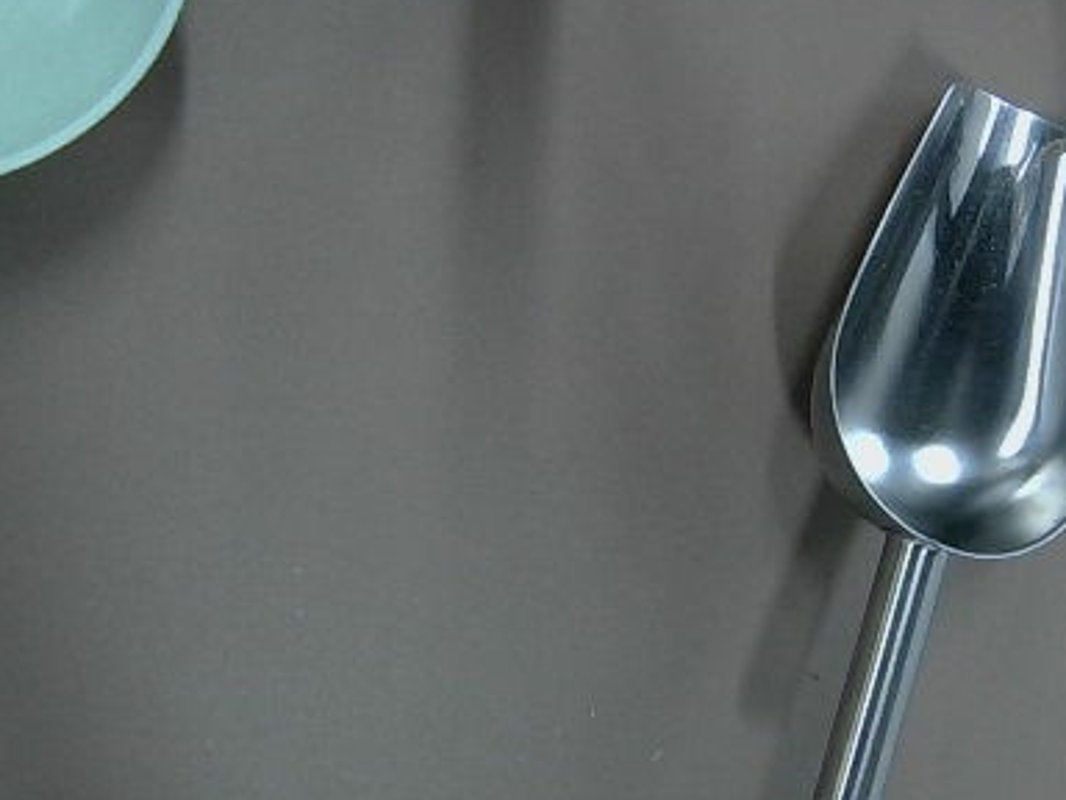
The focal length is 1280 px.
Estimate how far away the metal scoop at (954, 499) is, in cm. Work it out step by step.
Physical size ≈ 7.7 cm
Edge pixels: (814, 436), (1044, 540)
Apparent size = √((1044 - 814)² + (540 - 436)²) = 252 px
Distance = focal length × physical size / apparent size = 1280 × 7.7 / 252 = 39.1 cm
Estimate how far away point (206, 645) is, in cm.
36.2
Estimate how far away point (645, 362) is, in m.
0.391
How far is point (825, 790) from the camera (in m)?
0.363
